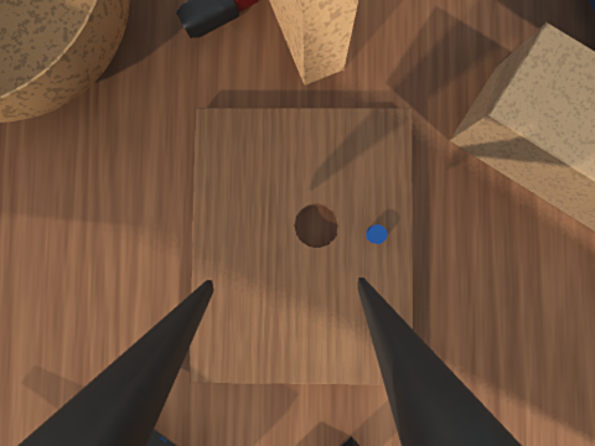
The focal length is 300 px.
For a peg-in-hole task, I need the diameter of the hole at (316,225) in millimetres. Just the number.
28

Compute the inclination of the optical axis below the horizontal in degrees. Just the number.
87

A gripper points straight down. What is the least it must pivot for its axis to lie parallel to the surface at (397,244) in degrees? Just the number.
90

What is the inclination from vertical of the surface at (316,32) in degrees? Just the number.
0

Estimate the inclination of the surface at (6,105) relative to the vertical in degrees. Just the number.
2

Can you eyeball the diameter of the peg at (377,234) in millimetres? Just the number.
12

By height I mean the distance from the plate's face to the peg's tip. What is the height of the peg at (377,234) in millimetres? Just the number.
7

